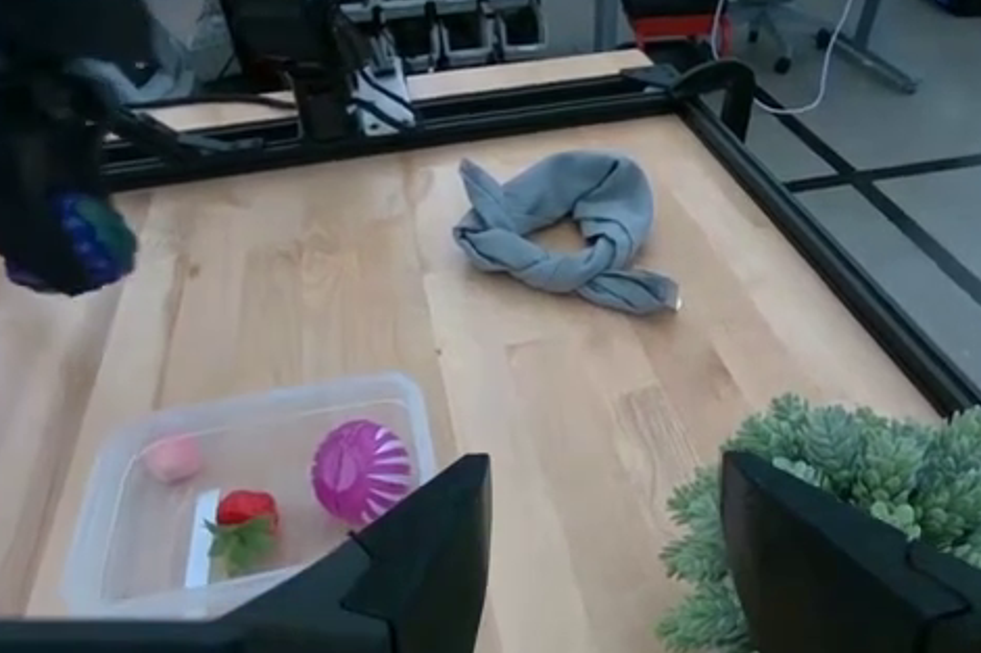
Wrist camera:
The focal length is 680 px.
**To drag a cursor across this photo from the spiky green plant to the small strawberry near 241,528, which way would you move the mouse, left or right?**
Left.

**Is it correct to say that the small strawberry near 241,528 sits nearer to the camera than the spiky green plant?**
No.

**To push the spiky green plant aside, should the gripper travel along the right or left part of the frame?**
Right.

**Which wording, farther from or closer to, turns 'the small strawberry near 241,528 is ___ the lens than the spiky green plant' into a correct statement?**
Farther from.

**If a hand at the photo's centre reaches for the small strawberry near 241,528, does it go right or left?**
Left.

